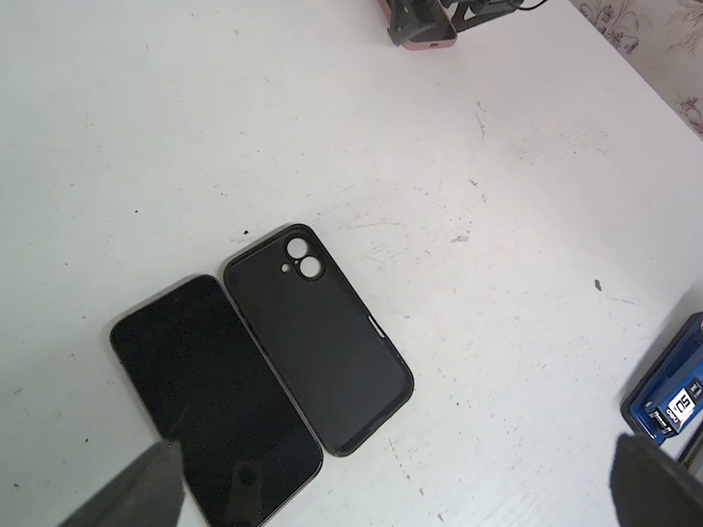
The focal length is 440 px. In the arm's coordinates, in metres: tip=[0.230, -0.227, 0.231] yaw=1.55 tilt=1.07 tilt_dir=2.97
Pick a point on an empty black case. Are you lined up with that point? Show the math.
Empty black case: at (319, 343)
Where the gripper would land if lowered vertically: (305, 500)
Error right in the image ≈ -0.001 m
Error up in the image ≈ 0.090 m
Image right, in the arm's axes = (cos(yaw), sin(yaw)) = (cos(1.55), sin(1.55)) = (0.021, 1.000)
Image up, in the arm's axes = (-sin(yaw), cos(yaw)) = (-1.000, 0.021)
Move = error right × image right + error up × image up = -0.001 × (0.021, 1.000) + 0.090 × (-1.000, 0.021) = (-0.090, 0.001) m
New position = tip + move = (0.230, -0.227) + (-0.090, 0.001) = (0.140, -0.226) m
Distance to move = √((-0.090)² + 0.001²) = 0.090 m
Lined up (within 0.02 m)? 0.090 ≥ 0.02, so no
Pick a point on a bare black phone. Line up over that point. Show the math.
Bare black phone: at (217, 402)
Where the gripper would land if lowered vertically: (305, 500)
Error right in the image ≈ -0.061 m
Error up in the image ≈ 0.049 m
Image right, in the arm's axes = (cos(yaw), sin(yaw)) = (cos(1.55), sin(1.55)) = (0.021, 1.000)
Image up, in the arm's axes = (-sin(yaw), cos(yaw)) = (-1.000, 0.021)
Move = error right × image right + error up × image up = -0.061 × (0.021, 1.000) + 0.049 × (-1.000, 0.021) = (-0.050, -0.060) m
New position = tip + move = (0.230, -0.227) + (-0.050, -0.060) = (0.180, -0.287) m
Distance to move = √((-0.050)² + (-0.060)²) = 0.078 m
Lined up before the move (within 0.02 m)? 0.078 ≥ 0.02, so no
